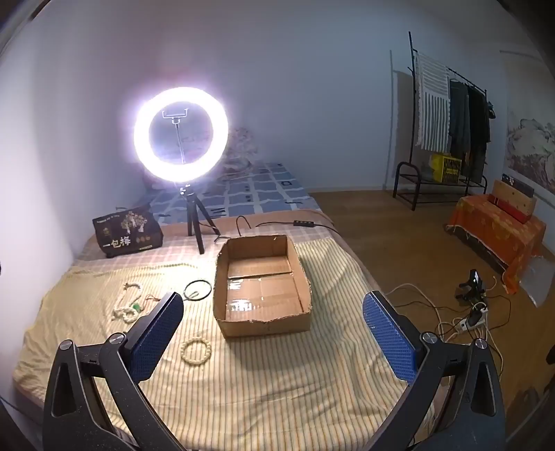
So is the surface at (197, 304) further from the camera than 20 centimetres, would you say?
yes
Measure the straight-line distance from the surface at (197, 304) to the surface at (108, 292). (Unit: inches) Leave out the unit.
11.1
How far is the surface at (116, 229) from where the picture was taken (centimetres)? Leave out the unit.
56.5
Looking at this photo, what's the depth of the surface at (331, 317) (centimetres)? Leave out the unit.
38.9
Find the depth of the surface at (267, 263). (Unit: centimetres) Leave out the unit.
53.8
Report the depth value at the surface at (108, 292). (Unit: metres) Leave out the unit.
0.438
